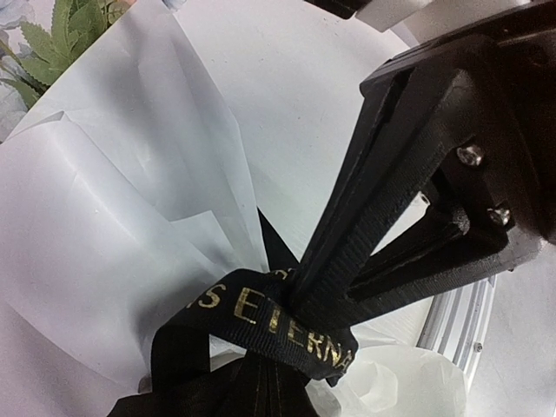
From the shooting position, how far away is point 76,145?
80 mm

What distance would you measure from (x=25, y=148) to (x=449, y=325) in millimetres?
342

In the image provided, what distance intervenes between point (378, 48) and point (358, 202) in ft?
1.412

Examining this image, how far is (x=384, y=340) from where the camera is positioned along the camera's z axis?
0.219 m

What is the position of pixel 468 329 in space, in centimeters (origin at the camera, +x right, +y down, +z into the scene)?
(21.5, 13.7, 25.1)

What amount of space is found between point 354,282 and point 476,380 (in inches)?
12.04

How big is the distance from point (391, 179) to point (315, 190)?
0.185 meters

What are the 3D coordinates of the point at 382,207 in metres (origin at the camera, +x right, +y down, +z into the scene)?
(0.026, 0.001, 0.065)

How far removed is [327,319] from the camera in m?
0.080

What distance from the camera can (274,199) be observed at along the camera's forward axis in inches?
9.02

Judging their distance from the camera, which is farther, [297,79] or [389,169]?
[297,79]

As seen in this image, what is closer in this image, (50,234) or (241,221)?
(50,234)

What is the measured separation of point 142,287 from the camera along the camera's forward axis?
9.2 cm

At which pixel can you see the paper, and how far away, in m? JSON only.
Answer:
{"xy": [104, 217], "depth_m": 0.084}

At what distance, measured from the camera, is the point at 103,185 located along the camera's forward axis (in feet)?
0.280

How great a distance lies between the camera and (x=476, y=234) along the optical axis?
0.237 ft

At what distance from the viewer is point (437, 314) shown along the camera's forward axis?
24.8 cm

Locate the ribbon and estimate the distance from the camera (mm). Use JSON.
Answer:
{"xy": [261, 314], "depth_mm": 77}
